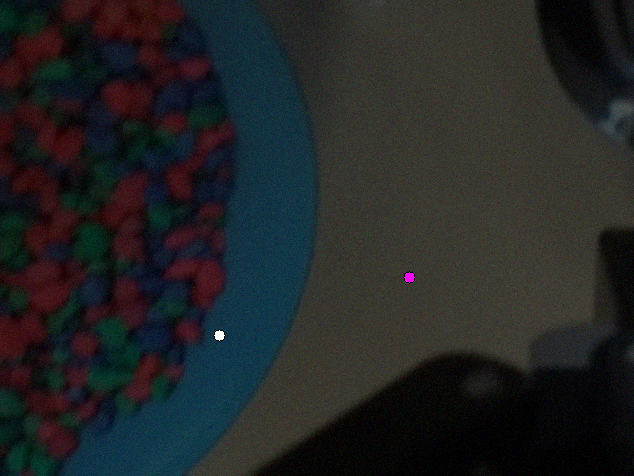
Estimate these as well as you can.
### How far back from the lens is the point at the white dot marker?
298 mm

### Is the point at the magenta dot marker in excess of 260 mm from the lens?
Yes

